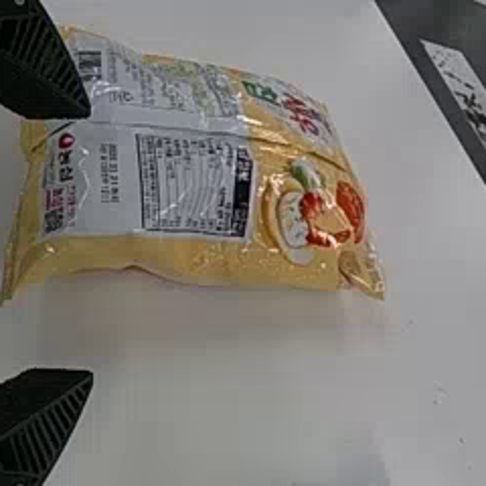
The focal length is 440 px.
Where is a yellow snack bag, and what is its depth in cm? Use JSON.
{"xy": [195, 187], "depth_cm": 23.0}
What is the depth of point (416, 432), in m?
0.296
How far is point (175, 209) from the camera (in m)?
0.222
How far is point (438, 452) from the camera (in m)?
0.295
